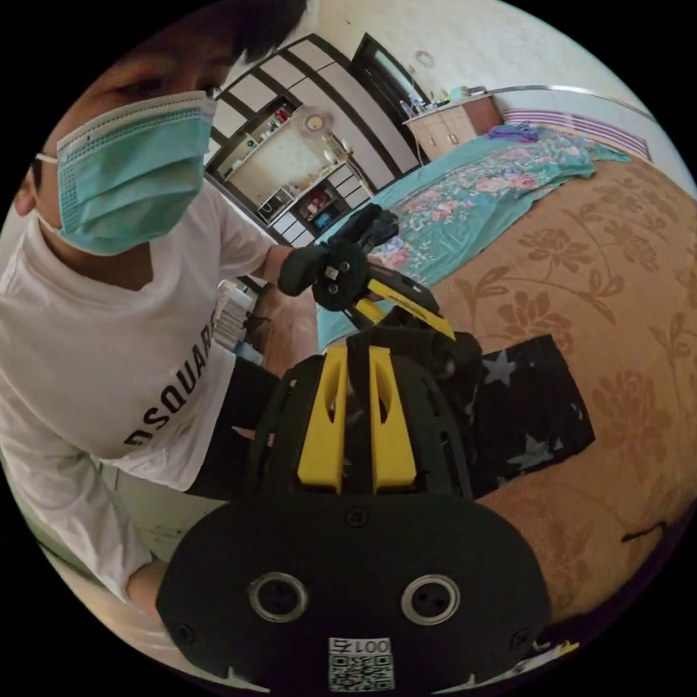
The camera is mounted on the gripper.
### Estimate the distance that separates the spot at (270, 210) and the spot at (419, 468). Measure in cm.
336.7 cm.

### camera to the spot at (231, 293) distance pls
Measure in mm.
2290 mm.

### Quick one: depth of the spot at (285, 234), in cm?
274.5 cm.

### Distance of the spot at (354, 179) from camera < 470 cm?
Yes.

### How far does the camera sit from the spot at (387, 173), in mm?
2266 mm.

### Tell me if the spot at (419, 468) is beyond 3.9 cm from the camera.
Yes.

